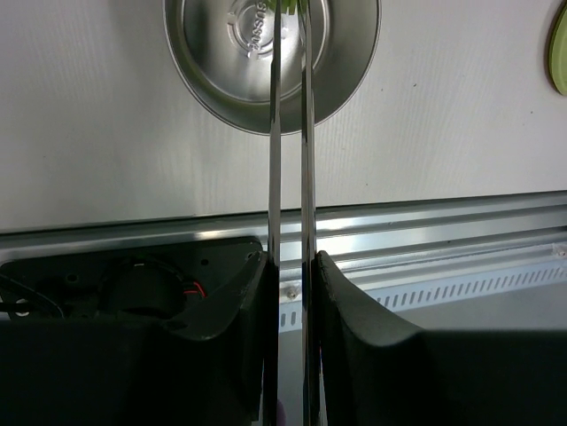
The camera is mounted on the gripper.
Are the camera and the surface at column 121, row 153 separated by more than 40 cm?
no

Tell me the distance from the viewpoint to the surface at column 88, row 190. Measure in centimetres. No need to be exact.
25 cm

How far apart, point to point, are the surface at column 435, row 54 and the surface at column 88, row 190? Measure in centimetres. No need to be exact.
29 cm

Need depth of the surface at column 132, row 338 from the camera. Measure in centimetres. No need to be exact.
3 cm

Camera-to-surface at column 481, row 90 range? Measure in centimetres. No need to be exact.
30 cm

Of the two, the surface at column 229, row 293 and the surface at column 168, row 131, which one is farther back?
the surface at column 168, row 131

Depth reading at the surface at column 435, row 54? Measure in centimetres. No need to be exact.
27 cm

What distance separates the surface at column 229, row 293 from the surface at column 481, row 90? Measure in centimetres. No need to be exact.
30 cm

